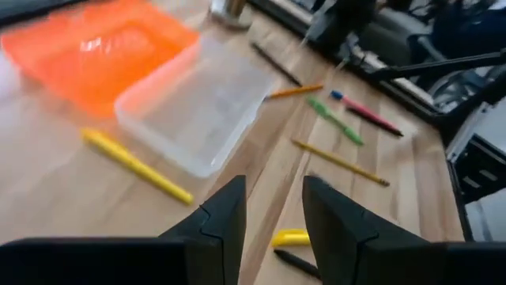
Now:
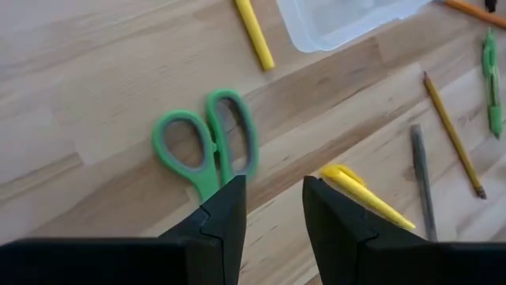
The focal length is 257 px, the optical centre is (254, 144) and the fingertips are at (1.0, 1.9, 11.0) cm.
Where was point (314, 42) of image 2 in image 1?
[208, 168]
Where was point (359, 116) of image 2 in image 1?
[270, 191]
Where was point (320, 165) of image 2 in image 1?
[268, 240]
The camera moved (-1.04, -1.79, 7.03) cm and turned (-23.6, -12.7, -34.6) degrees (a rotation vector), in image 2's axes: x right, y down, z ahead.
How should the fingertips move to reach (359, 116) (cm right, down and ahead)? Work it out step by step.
Match in image 1: (270, 191)
Lens distortion: small
With the camera's turn undone = (270, 191) rotated by (23.6, 12.7, 34.6) degrees = (327, 108)
Disparity in x = 327 - 359 = -32 px
Pixels from centre = 327 - 254 = 73 px
Depth = (focal length * move right - pixels from centre * move ahead) / disparity = (257 * (-1.04) - 73 * 7.03) / (-32) = (-267.28 - 513.19) / (-32) = -780.47 / (-32) = 24.4 cm
Right of the camera = (x - centre x) * depth / focal length = (359 - 254) * 24.4 / 257 = 10.0 cm
Down from the camera = (y - centre y) * depth / focal length = (116 - 144) * 24.4 / 257 = -2.7 cm
Offset = (right, down, depth) - fingertips = (10.0, -2.7, 24.4) - (1.0, 1.9, 11.0) = (9.0, -4.6, 13.4) cm
Between the fingers? no
